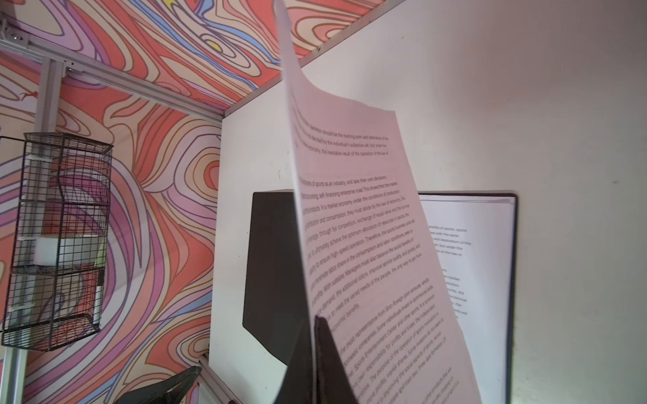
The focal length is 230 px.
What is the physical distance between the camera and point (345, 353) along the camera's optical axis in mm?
94

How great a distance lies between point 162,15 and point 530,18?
0.565m

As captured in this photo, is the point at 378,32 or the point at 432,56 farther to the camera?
the point at 378,32

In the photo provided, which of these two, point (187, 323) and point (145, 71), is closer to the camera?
point (145, 71)

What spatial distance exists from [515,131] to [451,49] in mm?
127

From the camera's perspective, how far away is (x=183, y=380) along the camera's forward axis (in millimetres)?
280

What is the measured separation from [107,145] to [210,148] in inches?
11.72

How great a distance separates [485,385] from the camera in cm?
24.2

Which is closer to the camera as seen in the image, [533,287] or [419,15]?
[533,287]

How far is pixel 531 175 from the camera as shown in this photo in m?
0.234

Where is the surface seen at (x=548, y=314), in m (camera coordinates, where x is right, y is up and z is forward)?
(0.205, -0.096, 0.218)

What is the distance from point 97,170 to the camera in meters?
0.491

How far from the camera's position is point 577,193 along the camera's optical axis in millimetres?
213

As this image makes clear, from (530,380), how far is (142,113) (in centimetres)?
88.9

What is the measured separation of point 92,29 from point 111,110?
182mm

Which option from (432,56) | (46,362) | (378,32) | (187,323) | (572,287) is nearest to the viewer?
(572,287)

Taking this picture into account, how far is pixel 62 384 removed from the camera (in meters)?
0.479

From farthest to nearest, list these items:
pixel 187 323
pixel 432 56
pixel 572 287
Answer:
pixel 187 323
pixel 432 56
pixel 572 287

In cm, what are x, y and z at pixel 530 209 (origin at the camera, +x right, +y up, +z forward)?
(20.1, -0.6, 23.2)

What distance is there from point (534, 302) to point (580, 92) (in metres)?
0.184

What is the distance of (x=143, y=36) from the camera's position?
45.9 cm

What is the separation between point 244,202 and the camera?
59.0cm

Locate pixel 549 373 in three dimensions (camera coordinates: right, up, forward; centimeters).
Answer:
(20.3, -14.4, 21.5)
